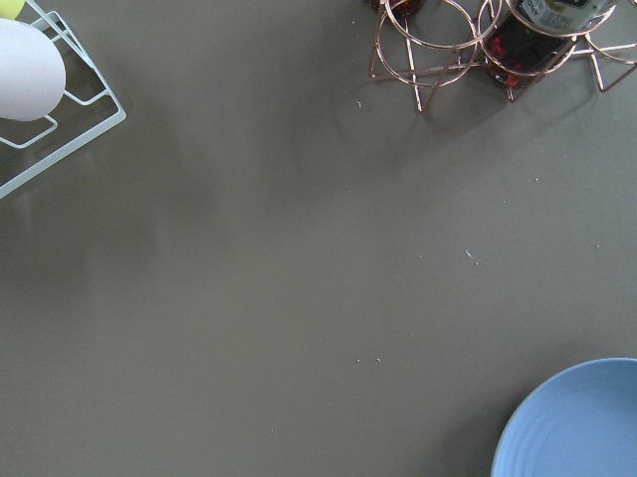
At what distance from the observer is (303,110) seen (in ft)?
1.462

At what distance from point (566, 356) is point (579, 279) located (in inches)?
2.76

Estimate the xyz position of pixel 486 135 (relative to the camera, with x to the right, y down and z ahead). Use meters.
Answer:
(0.159, -0.101, 0.441)

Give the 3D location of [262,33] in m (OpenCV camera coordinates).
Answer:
(-0.056, -0.206, 0.458)

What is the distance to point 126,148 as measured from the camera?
44.2 centimetres

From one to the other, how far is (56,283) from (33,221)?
6.4cm

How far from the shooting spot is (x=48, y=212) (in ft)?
1.422

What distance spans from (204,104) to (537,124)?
32.0 cm

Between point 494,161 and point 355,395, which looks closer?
point 355,395

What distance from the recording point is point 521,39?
0.368m

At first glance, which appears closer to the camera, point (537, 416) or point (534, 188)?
point (537, 416)

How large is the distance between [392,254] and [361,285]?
0.132 ft

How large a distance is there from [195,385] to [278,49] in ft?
1.074

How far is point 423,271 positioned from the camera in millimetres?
423

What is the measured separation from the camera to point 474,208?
43.1cm

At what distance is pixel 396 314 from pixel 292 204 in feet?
0.457

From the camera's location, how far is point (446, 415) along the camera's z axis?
15.93 inches

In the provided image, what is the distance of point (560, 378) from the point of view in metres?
0.386

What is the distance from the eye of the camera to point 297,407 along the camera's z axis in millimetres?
406

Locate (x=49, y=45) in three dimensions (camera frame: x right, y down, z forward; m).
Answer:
(-0.208, -0.151, 0.355)

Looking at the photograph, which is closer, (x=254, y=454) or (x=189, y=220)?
(x=254, y=454)
